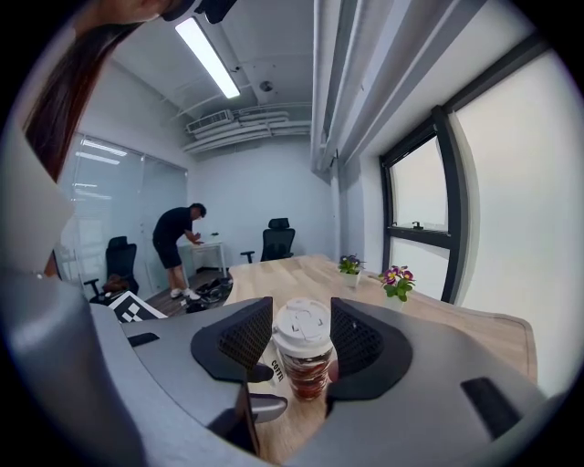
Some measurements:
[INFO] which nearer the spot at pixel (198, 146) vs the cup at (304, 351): The cup at (304, 351).
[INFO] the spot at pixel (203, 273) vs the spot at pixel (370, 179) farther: The spot at pixel (203, 273).
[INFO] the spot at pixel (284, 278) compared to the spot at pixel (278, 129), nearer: The spot at pixel (284, 278).
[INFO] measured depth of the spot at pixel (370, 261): 152 cm.
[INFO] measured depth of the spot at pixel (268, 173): 257 cm.
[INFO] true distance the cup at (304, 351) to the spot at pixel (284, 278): 64 cm.
